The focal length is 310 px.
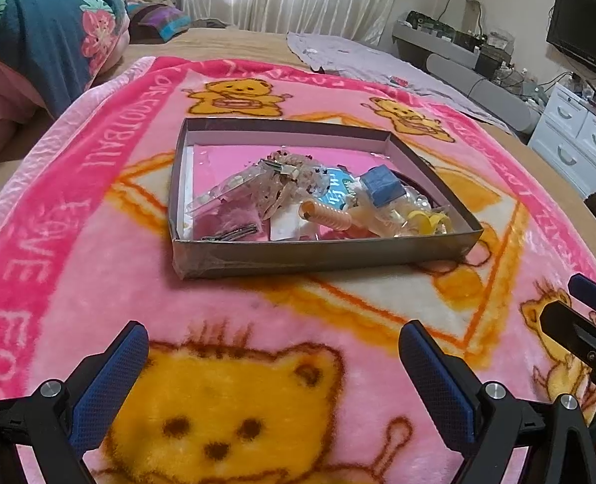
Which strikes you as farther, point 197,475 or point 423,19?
point 423,19

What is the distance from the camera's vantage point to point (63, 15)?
27.0 cm

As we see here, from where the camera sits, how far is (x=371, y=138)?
0.437 meters

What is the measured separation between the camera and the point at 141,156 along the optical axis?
1.100 ft

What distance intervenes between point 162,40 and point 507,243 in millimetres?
1290

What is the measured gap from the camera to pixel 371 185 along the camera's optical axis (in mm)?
272

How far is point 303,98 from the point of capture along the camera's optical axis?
57.1 centimetres

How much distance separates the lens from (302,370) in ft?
0.604

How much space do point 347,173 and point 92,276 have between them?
308mm

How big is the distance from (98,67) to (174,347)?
0.514 m

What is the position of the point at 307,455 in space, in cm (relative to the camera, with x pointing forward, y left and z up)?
(14.2, -0.8, -11.9)

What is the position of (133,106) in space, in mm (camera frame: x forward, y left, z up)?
(433, 274, 233)

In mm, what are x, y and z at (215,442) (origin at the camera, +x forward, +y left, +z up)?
(139, 42, -110)

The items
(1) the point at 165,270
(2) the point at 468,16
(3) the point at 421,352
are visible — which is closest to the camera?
(3) the point at 421,352

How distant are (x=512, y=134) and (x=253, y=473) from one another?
124.4 cm

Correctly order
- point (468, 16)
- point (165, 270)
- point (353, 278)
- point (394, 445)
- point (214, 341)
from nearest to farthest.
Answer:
point (394, 445) → point (214, 341) → point (165, 270) → point (353, 278) → point (468, 16)

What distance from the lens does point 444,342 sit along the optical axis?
0.714ft

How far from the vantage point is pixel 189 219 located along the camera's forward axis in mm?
266

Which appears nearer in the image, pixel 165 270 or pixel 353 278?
pixel 165 270

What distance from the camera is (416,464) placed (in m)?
0.144

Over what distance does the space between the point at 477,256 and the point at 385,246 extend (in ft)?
0.517

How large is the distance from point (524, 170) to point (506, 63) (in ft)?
5.974
